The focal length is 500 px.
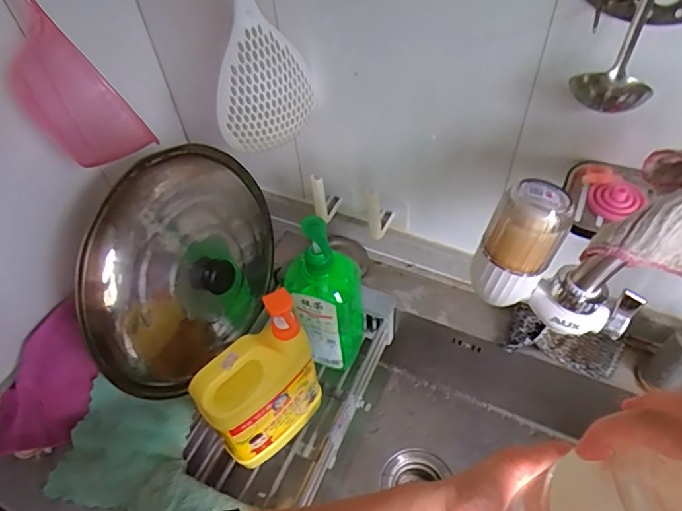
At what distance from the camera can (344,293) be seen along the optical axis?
66.0 cm

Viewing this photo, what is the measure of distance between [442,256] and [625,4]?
0.393 metres

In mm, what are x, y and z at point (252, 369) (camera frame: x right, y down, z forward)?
(-96, 124, 537)

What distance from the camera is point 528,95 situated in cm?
52.8

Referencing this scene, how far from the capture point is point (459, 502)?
363mm

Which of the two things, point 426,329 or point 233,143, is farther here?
point 426,329

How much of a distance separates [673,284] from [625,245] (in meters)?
0.327

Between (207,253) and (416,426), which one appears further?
(416,426)

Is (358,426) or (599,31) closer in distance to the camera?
(599,31)

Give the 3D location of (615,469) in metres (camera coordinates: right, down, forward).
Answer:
(0.142, 0.111, 0.259)

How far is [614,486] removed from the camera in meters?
0.258

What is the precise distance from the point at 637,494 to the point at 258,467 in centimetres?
50.7

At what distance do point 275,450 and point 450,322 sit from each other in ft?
0.974

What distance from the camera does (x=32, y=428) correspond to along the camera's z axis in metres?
0.573

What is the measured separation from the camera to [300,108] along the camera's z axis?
628 mm

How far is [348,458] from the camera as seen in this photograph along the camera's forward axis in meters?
0.778

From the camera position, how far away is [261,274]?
2.581 feet

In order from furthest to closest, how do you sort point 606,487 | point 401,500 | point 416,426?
point 416,426 → point 401,500 → point 606,487

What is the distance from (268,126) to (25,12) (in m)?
0.266

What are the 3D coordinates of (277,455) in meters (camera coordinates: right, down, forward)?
(-0.086, 0.272, 0.673)

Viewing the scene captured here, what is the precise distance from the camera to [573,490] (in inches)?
11.45

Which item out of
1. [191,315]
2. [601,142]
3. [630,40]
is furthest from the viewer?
[191,315]

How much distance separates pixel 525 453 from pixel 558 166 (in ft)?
1.081
